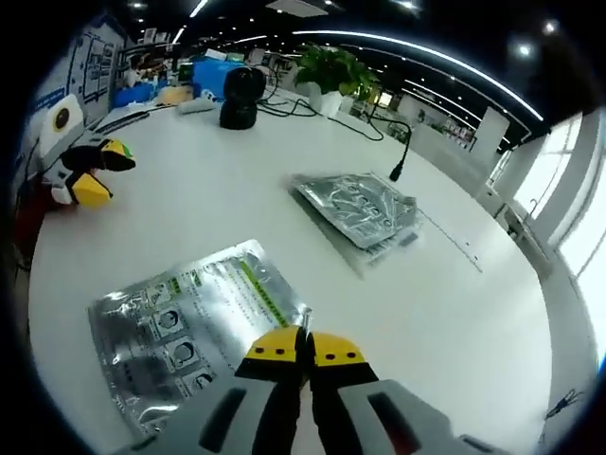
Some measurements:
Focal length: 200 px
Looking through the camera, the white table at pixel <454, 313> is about 0.175 m away.
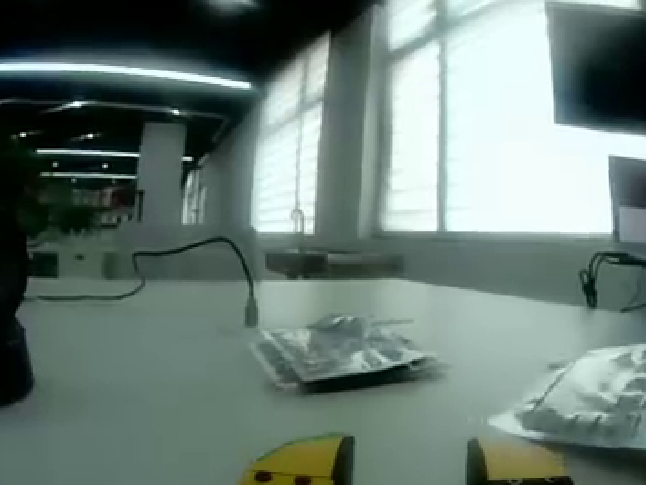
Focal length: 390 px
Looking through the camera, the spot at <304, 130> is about 3.387 m away.
